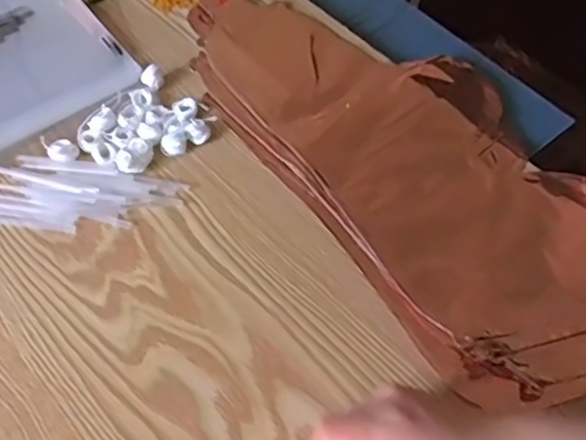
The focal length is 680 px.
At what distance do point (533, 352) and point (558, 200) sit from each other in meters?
0.141

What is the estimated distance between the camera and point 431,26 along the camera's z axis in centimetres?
71.6

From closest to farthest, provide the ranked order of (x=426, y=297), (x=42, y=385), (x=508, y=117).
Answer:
(x=42, y=385) < (x=426, y=297) < (x=508, y=117)

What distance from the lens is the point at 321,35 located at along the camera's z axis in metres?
0.634

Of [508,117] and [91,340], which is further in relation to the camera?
[508,117]

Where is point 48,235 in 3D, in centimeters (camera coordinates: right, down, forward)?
(-18.5, 1.2, 49.8)

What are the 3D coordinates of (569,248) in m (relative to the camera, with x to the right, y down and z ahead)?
(0.206, 0.022, 0.525)

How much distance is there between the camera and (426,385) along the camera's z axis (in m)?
0.454

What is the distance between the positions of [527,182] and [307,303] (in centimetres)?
21.1

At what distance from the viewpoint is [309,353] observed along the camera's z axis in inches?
18.21

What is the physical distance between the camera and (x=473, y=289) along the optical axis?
498 mm

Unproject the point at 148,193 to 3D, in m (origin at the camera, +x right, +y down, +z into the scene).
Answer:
(-0.113, -0.020, 0.520)

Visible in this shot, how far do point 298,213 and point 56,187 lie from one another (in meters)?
0.187

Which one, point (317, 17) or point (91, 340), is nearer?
point (91, 340)

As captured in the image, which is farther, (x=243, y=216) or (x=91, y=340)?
(x=243, y=216)

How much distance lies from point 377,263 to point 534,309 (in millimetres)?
114

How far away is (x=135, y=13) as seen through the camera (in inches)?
25.40

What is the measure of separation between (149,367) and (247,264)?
0.346 feet

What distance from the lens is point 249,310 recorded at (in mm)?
477

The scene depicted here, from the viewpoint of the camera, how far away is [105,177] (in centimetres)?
52.2

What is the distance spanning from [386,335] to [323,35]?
0.300 m

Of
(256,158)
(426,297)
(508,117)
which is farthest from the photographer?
(508,117)

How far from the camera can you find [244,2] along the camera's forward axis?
635 millimetres
